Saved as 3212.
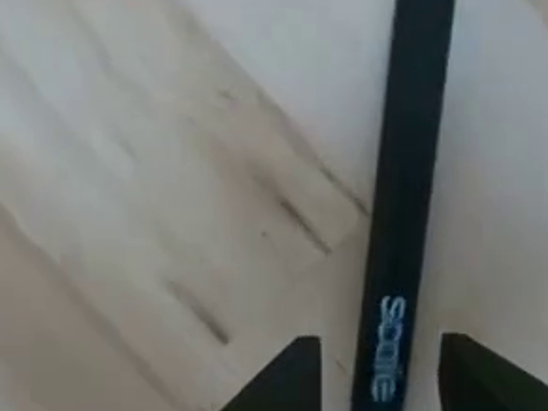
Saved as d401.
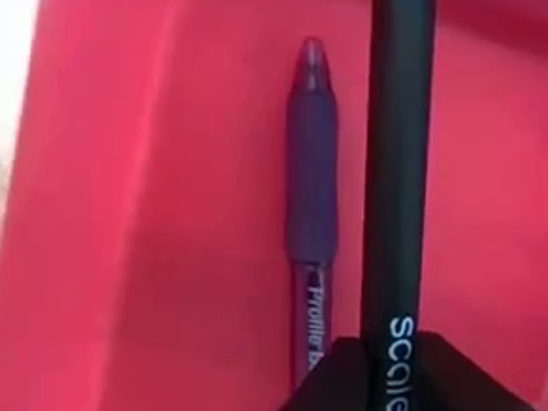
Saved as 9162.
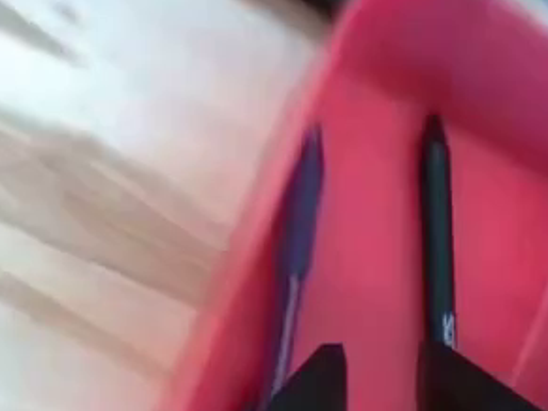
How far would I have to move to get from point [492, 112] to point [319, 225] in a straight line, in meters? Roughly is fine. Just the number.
0.07
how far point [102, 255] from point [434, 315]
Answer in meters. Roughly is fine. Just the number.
0.11
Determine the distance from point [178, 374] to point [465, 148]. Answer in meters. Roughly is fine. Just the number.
0.13
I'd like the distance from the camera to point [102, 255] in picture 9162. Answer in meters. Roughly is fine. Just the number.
0.19
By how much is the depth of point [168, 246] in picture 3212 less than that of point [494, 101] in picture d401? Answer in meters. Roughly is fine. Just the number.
0.03
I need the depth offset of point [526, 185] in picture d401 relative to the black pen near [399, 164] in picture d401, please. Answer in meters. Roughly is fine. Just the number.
0.06
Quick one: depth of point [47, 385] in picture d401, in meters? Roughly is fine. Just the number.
0.14
